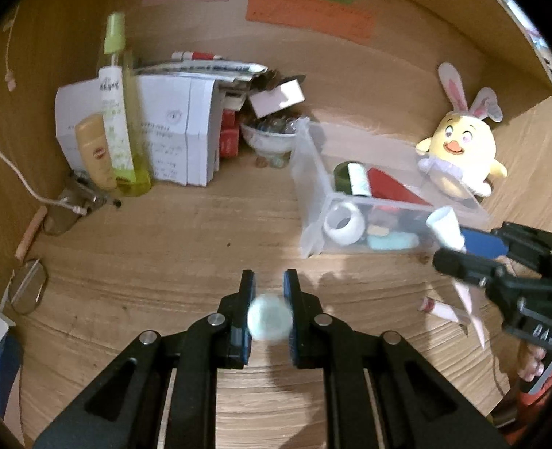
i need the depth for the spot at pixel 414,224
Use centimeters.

19.2 cm

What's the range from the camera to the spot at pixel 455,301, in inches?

7.4 in

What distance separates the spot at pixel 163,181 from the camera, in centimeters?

26.0 cm

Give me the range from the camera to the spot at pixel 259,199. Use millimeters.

263 mm

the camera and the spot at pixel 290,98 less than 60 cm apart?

yes

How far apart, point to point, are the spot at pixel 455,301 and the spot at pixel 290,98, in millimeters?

337 mm

